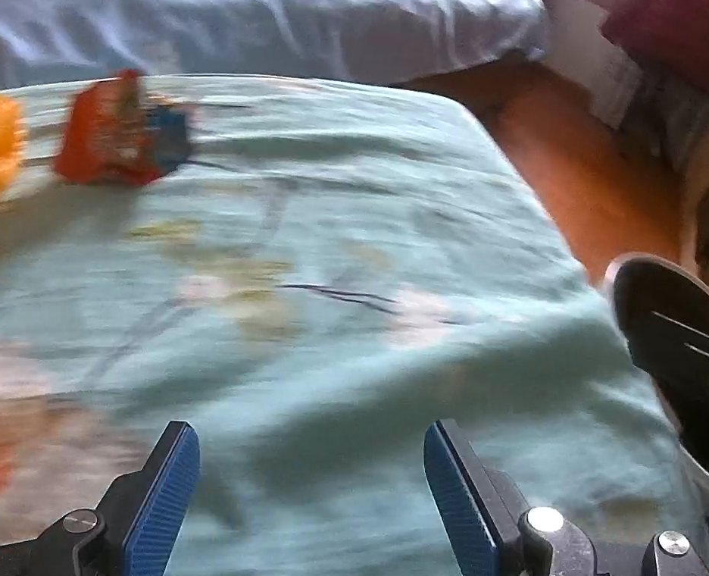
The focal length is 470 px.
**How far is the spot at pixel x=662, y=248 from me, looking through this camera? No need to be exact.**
The camera is 130 centimetres from the spot at pixel x=662, y=248.

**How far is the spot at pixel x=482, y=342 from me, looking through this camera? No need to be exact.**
The camera is 18 centimetres from the spot at pixel x=482, y=342.

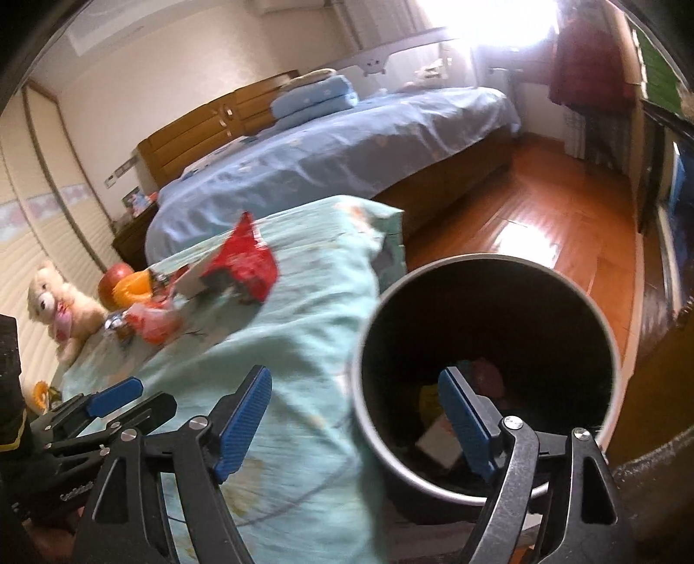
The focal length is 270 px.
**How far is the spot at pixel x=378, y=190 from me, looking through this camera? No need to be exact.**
The camera is 73 centimetres from the spot at pixel x=378, y=190.

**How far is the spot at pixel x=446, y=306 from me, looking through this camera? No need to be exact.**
The camera is 24 centimetres from the spot at pixel x=446, y=306.

